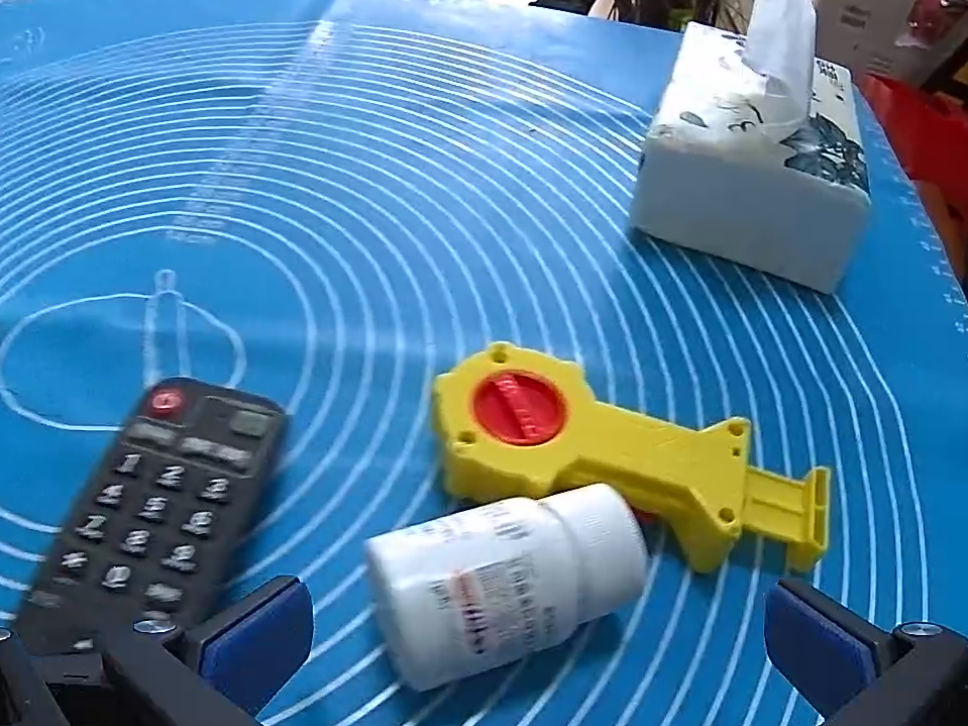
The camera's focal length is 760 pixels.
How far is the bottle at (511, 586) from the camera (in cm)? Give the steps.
Real size: about 3.5 cm
Opposite edges: (485, 505), (534, 653)
Size in pixels = sqrt((534 - 485)^2 + (653 - 505)^2) = 156 px
Distance from the camera = focal length * real size / size in pixels = 760 * 3.5 / 156 = 17.1 cm
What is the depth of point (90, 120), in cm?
30.8
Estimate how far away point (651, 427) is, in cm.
20.6
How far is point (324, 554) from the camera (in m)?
0.19
